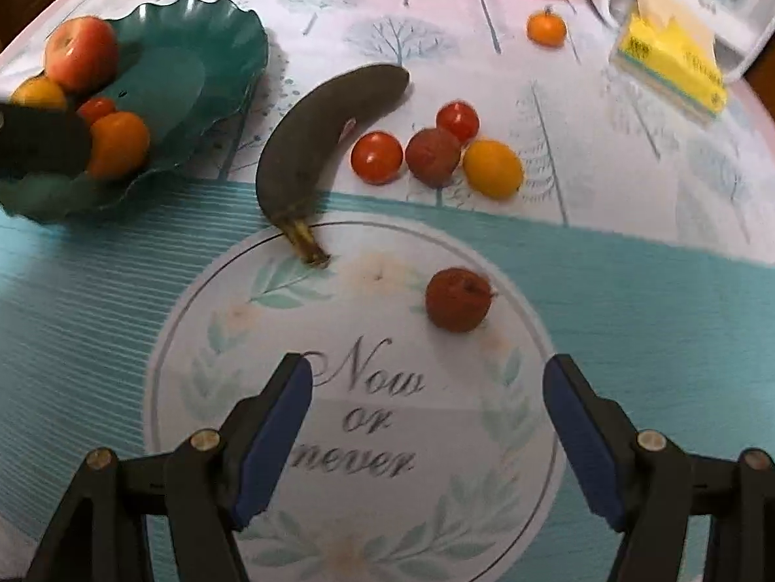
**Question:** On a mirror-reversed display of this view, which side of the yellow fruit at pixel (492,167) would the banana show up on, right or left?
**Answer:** Right.

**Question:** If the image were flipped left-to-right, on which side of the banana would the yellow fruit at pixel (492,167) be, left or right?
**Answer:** Left.

